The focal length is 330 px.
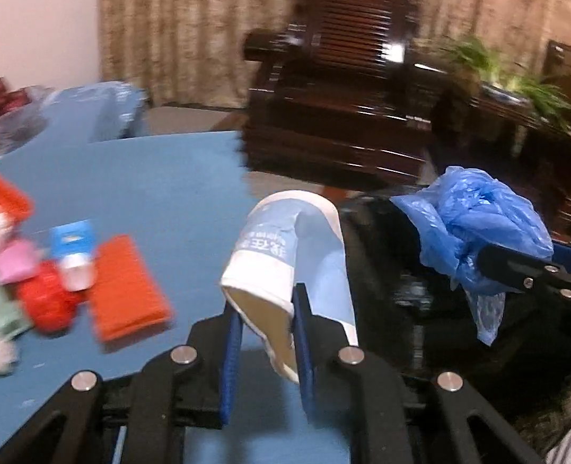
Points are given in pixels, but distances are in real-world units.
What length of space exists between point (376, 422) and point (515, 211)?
0.156 m

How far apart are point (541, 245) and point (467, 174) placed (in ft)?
0.205

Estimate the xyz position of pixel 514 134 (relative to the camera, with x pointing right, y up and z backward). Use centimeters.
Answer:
(153.0, 61.4, -170.3)

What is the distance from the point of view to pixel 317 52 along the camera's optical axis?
1.601 metres

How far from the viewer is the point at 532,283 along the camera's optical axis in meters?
0.120

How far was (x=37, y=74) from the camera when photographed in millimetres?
1476

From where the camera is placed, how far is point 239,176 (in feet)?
1.502

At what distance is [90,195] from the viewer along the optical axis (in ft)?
1.275

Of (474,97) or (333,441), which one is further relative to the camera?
(474,97)

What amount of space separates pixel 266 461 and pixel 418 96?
133.0cm

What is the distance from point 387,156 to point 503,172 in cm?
81.1

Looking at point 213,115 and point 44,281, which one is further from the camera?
point 213,115

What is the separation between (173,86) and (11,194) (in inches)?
87.98

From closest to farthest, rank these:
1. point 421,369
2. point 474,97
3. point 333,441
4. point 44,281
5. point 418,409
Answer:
point 418,409 → point 333,441 → point 44,281 → point 421,369 → point 474,97

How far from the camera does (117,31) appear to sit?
1895 millimetres

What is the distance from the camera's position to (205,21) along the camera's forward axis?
1.818 m

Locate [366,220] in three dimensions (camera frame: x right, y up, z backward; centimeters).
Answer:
(9.5, 1.3, -37.7)

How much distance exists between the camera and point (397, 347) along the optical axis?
1.266 feet

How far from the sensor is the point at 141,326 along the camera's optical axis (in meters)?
0.235

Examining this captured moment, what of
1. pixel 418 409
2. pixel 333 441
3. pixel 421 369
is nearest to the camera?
pixel 418 409

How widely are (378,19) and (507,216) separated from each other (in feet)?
5.861

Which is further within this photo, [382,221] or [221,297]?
[382,221]

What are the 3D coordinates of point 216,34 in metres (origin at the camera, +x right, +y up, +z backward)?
(-0.454, 1.326, -1.870)
